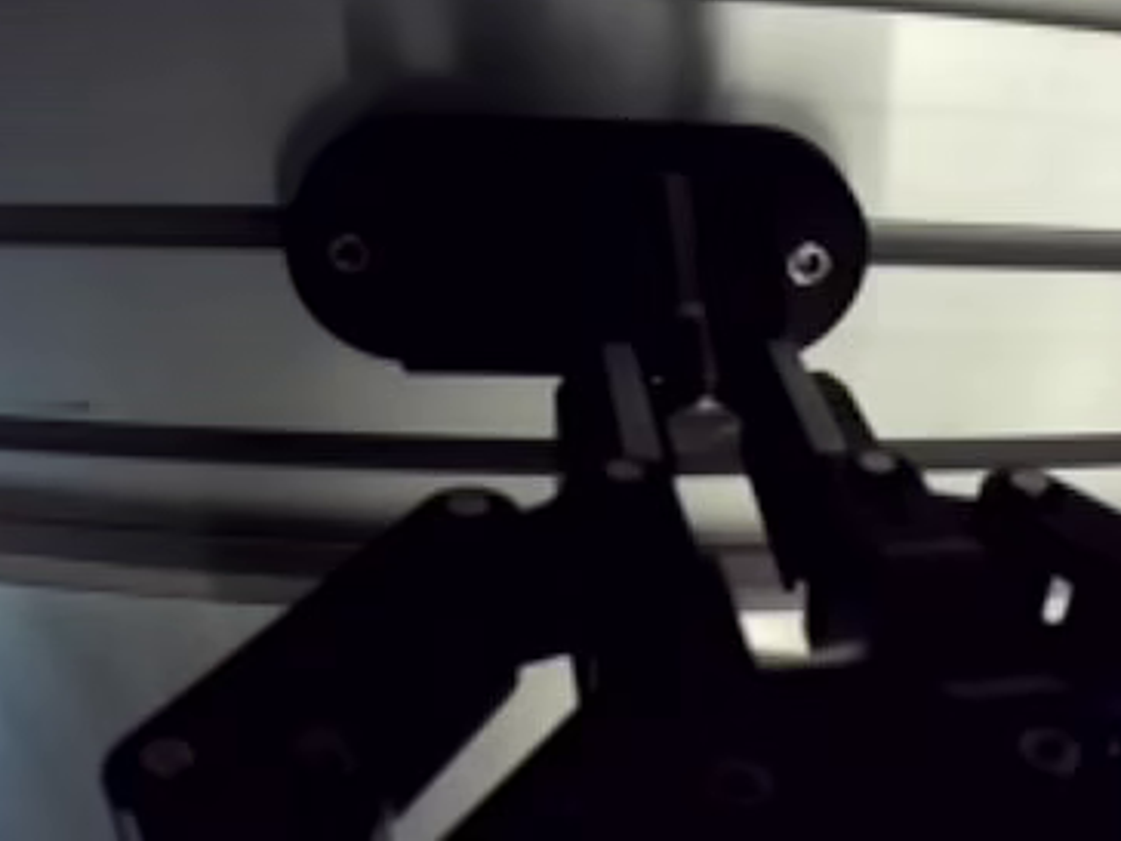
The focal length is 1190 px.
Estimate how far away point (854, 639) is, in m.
0.119
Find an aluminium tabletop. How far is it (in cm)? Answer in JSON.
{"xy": [1097, 53], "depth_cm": 19.7}
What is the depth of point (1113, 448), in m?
0.240
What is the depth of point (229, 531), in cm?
25.0
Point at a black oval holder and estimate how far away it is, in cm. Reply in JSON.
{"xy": [451, 254], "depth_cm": 20.4}
